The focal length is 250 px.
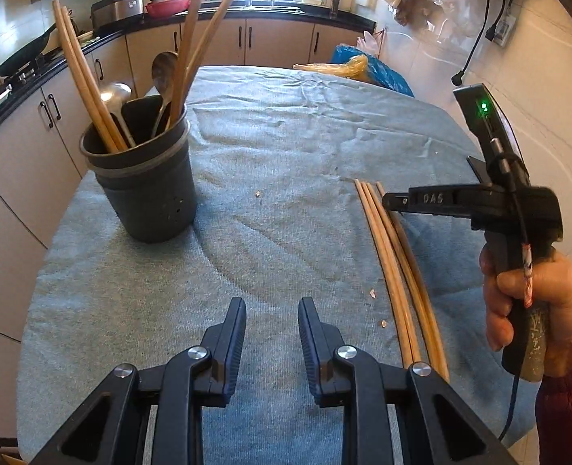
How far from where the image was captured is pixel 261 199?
0.24 meters

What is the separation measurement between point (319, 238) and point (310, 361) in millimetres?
151

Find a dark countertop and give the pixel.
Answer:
(316, 8)

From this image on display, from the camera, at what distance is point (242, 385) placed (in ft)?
0.47

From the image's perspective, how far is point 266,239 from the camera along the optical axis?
213mm

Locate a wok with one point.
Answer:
(31,49)

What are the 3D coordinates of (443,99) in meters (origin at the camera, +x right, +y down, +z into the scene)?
(0.540, -0.453, 0.628)

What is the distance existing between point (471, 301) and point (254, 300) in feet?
0.74

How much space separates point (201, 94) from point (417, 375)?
451mm

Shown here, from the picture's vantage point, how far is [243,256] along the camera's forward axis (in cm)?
20.1

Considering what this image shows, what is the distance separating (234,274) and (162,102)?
0.15m

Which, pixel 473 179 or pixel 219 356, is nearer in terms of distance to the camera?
pixel 219 356

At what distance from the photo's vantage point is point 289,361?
0.519 feet

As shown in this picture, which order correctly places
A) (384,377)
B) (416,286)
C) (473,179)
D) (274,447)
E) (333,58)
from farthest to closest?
(333,58)
(473,179)
(416,286)
(274,447)
(384,377)

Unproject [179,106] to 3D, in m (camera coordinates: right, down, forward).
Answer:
(-0.069, -0.085, 0.139)

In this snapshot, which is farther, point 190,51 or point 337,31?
point 337,31

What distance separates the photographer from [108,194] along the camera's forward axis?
146 mm

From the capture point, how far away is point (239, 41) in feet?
3.52

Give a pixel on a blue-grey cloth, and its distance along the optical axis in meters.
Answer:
(275,138), 0.300 meters

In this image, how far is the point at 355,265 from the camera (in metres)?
0.21
